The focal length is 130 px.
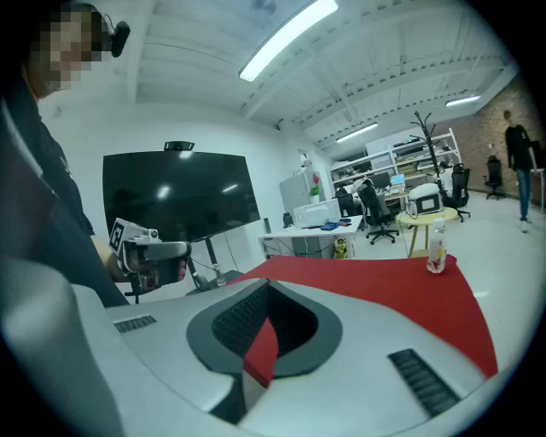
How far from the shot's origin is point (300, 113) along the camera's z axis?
2263 millimetres

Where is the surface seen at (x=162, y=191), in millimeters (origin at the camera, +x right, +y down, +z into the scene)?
(-758, -177, 730)

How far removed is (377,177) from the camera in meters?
2.622

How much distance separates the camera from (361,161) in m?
3.195

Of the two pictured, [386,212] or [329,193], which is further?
[329,193]

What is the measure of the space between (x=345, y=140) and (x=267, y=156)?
340.7 cm

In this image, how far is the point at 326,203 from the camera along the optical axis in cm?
125.4

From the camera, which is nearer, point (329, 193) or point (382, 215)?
point (382, 215)

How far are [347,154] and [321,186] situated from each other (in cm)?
357.5

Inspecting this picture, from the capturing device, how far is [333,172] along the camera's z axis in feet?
12.594

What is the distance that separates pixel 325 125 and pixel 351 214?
243.1 cm

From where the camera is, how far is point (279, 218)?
2127 millimetres

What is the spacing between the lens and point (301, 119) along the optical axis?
248.2cm

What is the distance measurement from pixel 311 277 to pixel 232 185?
0.998 m

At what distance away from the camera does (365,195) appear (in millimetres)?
2010

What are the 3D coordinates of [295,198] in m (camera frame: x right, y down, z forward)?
(0.382, -0.298, 2.019)

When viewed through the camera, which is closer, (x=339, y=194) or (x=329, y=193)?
(x=339, y=194)

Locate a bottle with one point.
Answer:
[437, 246]
